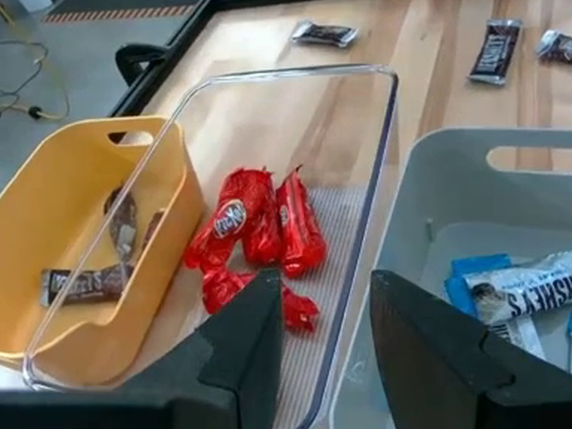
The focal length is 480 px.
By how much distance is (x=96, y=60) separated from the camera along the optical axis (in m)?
2.80

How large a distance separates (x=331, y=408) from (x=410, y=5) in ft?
1.55

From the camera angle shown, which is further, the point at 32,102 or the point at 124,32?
the point at 124,32

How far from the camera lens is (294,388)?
292mm

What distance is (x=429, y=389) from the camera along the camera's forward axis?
74mm

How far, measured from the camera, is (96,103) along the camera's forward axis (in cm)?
245.8

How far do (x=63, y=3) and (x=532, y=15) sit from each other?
395.3 centimetres

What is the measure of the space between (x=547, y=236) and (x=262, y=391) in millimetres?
284

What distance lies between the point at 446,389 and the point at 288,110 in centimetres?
42.2

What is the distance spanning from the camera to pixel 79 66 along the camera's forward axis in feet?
9.17

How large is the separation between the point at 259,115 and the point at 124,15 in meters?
3.07

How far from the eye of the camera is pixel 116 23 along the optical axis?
3.06 metres

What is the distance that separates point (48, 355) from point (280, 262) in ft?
0.52

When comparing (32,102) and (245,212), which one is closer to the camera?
(245,212)

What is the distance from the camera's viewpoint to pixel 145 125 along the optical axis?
0.39 m

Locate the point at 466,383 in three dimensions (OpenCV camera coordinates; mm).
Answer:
(23, 22, 62)

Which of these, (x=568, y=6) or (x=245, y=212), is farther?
(x=568, y=6)

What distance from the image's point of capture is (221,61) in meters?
0.57

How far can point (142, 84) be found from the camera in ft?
1.84

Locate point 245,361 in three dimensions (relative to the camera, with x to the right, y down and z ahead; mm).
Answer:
(-6, 20, 66)

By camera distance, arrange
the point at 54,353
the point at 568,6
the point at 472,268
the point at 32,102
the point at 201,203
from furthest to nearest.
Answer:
1. the point at 32,102
2. the point at 568,6
3. the point at 201,203
4. the point at 472,268
5. the point at 54,353

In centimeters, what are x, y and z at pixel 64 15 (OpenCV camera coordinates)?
(-160.0, -143.8, 342.8)

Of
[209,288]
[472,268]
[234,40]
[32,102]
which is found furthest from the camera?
[32,102]
